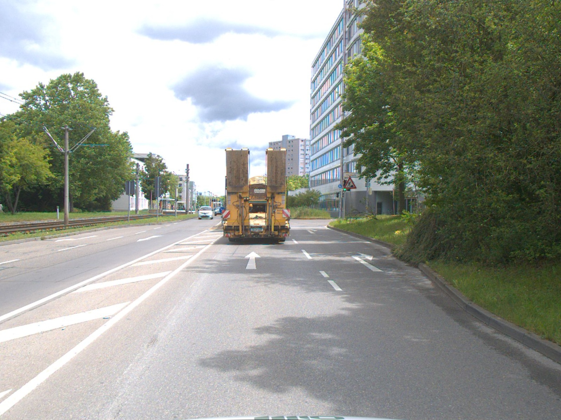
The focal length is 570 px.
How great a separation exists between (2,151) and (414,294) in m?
38.4

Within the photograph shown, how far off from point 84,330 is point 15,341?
0.81m

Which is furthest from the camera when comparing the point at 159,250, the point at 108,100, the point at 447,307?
the point at 108,100

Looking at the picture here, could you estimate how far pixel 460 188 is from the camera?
12.7 meters

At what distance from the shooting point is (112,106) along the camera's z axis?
7654 centimetres

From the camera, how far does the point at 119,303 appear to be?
859cm

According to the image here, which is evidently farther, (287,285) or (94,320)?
(287,285)

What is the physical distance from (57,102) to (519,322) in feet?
254

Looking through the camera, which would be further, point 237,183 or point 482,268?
point 237,183

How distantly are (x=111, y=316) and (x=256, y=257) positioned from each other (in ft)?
27.1

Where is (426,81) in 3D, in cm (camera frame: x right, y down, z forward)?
(313, -264, 1219)

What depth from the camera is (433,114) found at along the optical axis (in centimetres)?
1110

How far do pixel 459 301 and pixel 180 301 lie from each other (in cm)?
453

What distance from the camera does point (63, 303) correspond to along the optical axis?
847cm

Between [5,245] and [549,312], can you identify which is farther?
[5,245]

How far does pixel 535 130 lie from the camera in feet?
32.4

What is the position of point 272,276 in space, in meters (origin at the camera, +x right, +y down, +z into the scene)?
(-0.17, 1.32, 11.72)

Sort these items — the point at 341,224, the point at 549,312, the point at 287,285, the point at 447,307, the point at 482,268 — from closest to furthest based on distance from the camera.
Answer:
the point at 549,312
the point at 447,307
the point at 287,285
the point at 482,268
the point at 341,224

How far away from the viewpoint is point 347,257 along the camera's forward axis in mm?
15944

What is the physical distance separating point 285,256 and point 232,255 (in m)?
1.52

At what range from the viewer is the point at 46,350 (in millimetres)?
5825

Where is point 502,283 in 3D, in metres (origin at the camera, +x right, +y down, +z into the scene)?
(3.88, 1.23, 9.96)

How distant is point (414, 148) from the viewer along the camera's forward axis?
14.3 m
